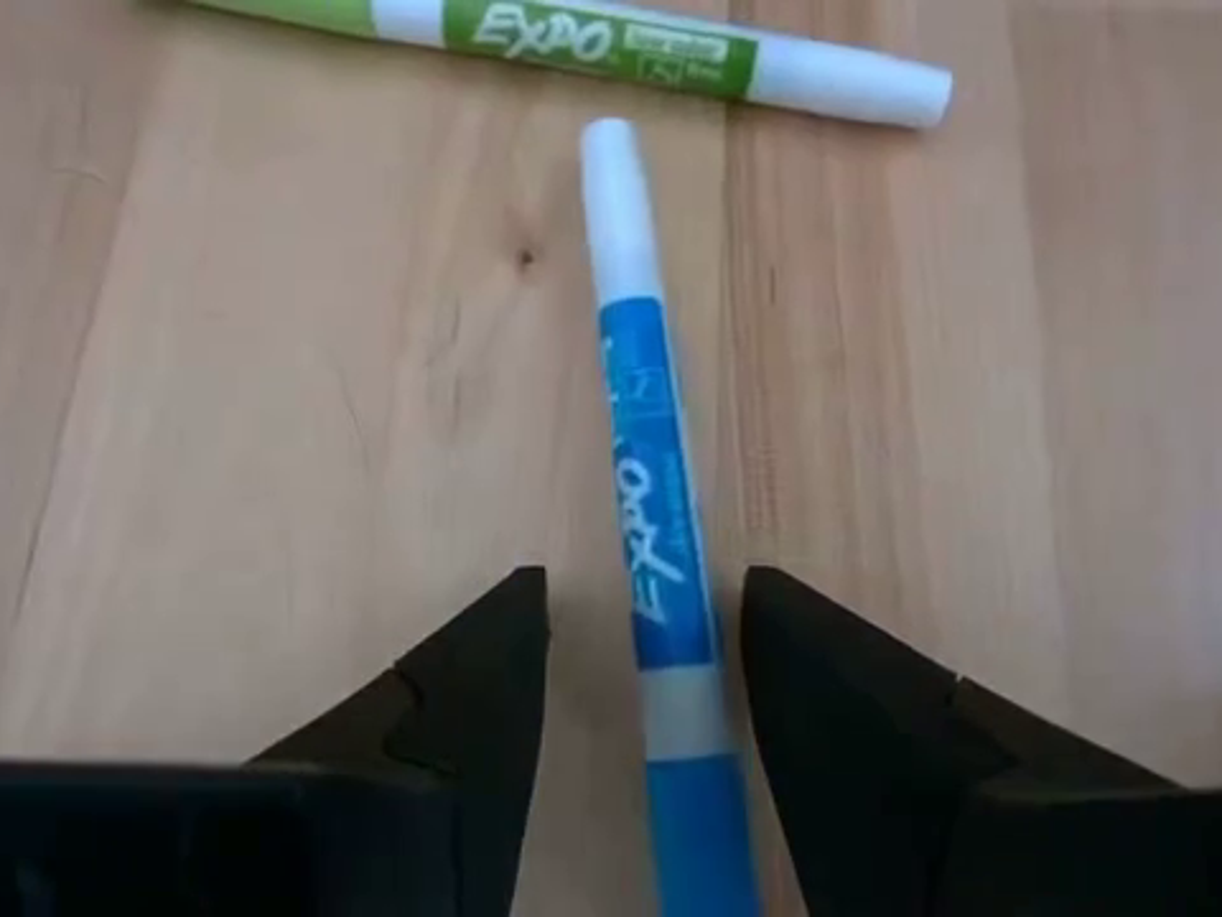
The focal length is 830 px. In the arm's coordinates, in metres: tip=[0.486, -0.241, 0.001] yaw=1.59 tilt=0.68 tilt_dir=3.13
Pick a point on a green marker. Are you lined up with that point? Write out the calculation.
Green marker: pixel (660, 49)
Where the gripper would land, going straight down: (628, 610)
Offset right in the image ~ 0.007 m
Offset up in the image ~ 0.083 m
Image right, in the arm's axes = (cos(yaw), sin(yaw)) = (cos(1.59), sin(1.59)) = (-0.019, 1.000)
Image up, in the arm's axes = (-sin(yaw), cos(yaw)) = (-1.000, -0.019)
Move = offset right * image right + offset up * image up = 0.007 * (-0.019, 1.000) + 0.083 * (-1.000, -0.019) = (-0.083, 0.005) m
Target = tip + move = (0.486, -0.241) + (-0.083, 0.005) = (0.403, -0.236) m
Distance to move = sqrt((-0.083)**2 + 0.005**2) = 0.083 m
Lined up (within 0.02 m)? 0.083 >= 0.02, so no
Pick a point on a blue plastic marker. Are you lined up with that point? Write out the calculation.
Blue plastic marker: pixel (693, 775)
Where the gripper would land, going straight down: (628, 610)
Offset right in the image ~ 0.007 m
Offset up in the image ~ -0.021 m
Image right, in the arm's axes = (cos(yaw), sin(yaw)) = (cos(1.59), sin(1.59)) = (-0.019, 1.000)
Image up, in the arm's axes = (-sin(yaw), cos(yaw)) = (-1.000, -0.019)
Move = offset right * image right + offset up * image up = 0.007 * (-0.019, 1.000) + (-0.021) * (-1.000, -0.019) = (0.021, 0.007) m
Target = tip + move = (0.486, -0.241) + (0.021, 0.007) = (0.507, -0.234) m
Distance to move = sqrt(0.021**2 + 0.007**2) = 0.022 m
Lined up (within 0.02 m)? 0.022 >= 0.02, so no
